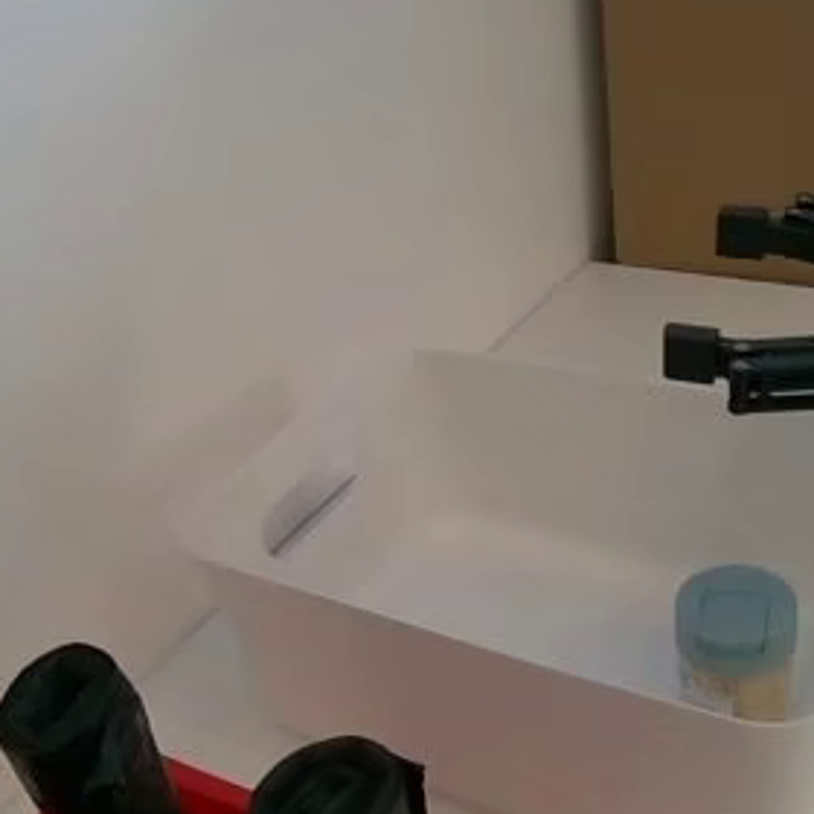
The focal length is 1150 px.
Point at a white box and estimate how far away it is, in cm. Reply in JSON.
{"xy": [449, 565], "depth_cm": 64.6}
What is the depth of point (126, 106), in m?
0.53
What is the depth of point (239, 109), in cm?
59.9
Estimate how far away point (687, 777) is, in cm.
41.2
